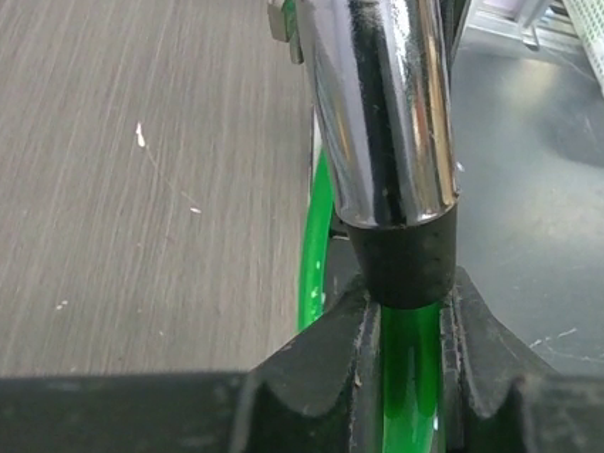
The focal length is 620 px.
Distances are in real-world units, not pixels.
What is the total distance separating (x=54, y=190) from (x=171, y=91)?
146mm

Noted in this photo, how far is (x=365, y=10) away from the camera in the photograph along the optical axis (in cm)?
8.1

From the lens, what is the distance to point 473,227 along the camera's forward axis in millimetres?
591

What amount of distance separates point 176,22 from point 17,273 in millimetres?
310

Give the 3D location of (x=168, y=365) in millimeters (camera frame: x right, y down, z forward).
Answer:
(-91, 98, 465)

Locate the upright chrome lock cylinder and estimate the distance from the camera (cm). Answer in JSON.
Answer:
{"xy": [377, 97], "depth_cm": 8.7}

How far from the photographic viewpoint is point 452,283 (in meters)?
0.115

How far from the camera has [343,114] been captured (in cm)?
9.1

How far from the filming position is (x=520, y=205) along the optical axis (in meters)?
0.623

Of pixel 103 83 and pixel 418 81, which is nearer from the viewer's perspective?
pixel 418 81

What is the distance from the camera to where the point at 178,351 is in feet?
1.547

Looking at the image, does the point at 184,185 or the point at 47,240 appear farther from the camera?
the point at 184,185

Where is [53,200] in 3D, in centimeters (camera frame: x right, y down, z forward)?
(-18.8, -2.1, 51.7)

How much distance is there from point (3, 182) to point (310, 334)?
1.571 feet

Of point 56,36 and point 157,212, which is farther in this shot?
point 56,36

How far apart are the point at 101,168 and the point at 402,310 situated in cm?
47.1

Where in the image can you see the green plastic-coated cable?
(405, 425)

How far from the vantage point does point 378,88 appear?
8.7cm

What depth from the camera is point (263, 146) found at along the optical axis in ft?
1.947
